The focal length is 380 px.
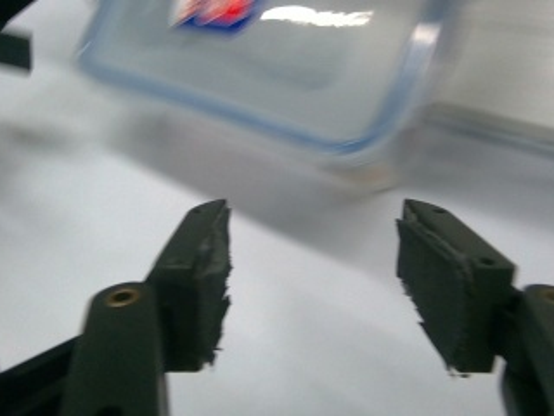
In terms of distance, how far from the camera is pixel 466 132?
0.196 meters

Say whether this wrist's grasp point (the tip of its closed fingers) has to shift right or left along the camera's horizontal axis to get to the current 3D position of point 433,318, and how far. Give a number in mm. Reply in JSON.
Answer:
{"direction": "right", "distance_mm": 24}

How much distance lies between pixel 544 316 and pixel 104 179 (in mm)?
247

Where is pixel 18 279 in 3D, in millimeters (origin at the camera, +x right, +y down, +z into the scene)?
(-152, 42, 222)

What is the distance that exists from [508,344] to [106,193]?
232 millimetres

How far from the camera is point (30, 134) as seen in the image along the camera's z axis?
293 mm

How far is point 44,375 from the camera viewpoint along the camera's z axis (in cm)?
6.2

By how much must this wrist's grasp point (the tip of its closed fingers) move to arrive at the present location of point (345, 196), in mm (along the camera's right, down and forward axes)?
(25, -12, 84)

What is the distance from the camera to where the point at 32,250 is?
23.2cm

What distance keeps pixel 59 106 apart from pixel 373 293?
0.929 feet

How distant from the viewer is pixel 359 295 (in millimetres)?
169

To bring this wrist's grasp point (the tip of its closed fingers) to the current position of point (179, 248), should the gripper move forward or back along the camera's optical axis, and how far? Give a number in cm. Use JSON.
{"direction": "back", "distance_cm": 3.5}

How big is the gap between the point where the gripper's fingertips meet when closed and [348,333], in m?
0.071

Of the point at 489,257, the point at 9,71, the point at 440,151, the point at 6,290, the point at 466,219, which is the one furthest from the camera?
the point at 9,71

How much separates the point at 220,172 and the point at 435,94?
0.129 meters

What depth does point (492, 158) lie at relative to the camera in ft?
0.606

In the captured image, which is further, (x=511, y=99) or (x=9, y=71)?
(x=9, y=71)

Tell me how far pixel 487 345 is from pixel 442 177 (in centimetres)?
12.9

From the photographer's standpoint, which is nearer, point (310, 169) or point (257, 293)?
point (257, 293)

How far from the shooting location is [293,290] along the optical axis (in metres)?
0.177

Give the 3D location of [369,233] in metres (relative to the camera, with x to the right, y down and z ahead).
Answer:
(0.045, 0.012, 0.182)

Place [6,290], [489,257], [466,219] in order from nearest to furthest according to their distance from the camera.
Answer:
[489,257] → [466,219] → [6,290]

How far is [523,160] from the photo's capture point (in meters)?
0.180

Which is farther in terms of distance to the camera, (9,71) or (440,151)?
(9,71)

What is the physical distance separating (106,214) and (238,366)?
12.8 centimetres

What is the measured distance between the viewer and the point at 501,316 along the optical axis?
2.76 inches

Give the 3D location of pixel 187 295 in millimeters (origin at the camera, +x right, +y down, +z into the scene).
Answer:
(-17, 16, 71)
